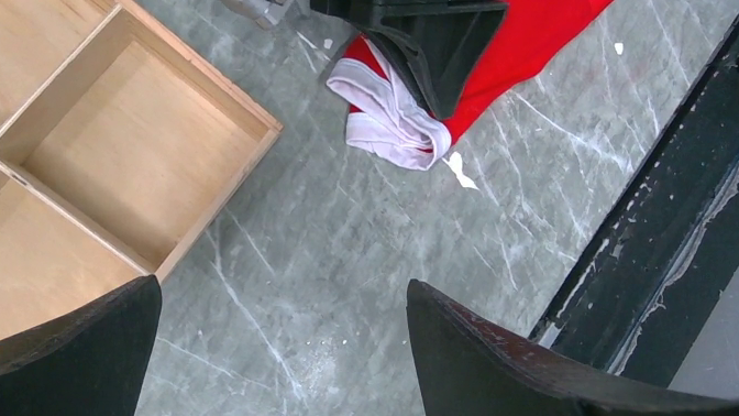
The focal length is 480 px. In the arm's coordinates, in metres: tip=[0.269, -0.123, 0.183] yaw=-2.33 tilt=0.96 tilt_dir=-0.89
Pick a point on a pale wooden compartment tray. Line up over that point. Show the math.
Pale wooden compartment tray: pixel (51, 143)
Spot straight below the gripper: (245, 274)
Error right in the image ≈ -0.123 m
Error up in the image ≈ 0.080 m
Image right, in the arm's axes = (cos(yaw), sin(yaw)) = (cos(-2.33), sin(-2.33)) = (-0.688, -0.725)
Image up, in the arm's axes = (-sin(yaw), cos(yaw)) = (0.725, -0.688)
Move = error right * image right + error up * image up = -0.123 * (-0.688, -0.725) + 0.080 * (0.725, -0.688) = (0.143, 0.034) m
Goal = tip + move = (0.269, -0.123) + (0.143, 0.034) = (0.412, -0.089) m
Length of the move = sqrt(0.143^2 + 0.034^2) = 0.147 m
Lined up before the move (within 0.02 m)? 0.147 >= 0.02, so no
